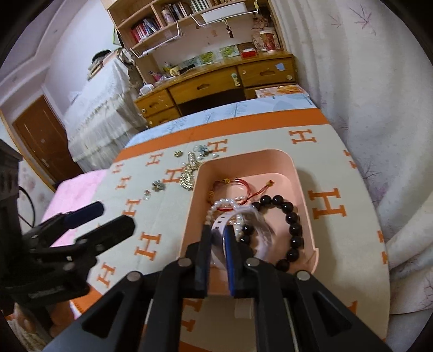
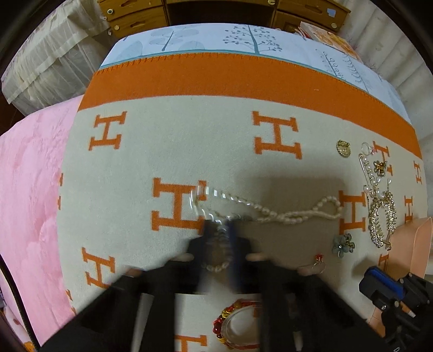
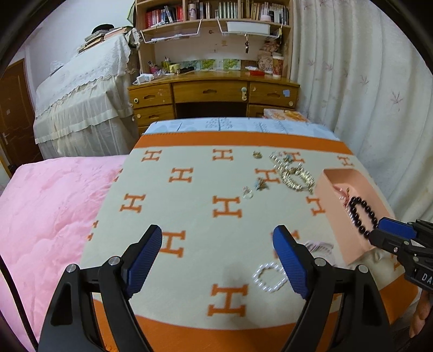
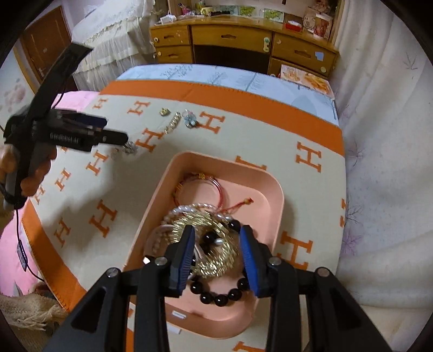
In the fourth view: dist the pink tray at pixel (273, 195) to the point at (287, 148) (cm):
10.1
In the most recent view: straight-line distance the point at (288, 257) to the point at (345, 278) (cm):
15.4
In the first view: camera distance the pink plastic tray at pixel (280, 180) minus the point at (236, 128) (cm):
-13.6
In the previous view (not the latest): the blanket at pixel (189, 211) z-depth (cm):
26.8
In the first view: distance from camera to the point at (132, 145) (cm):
55.2
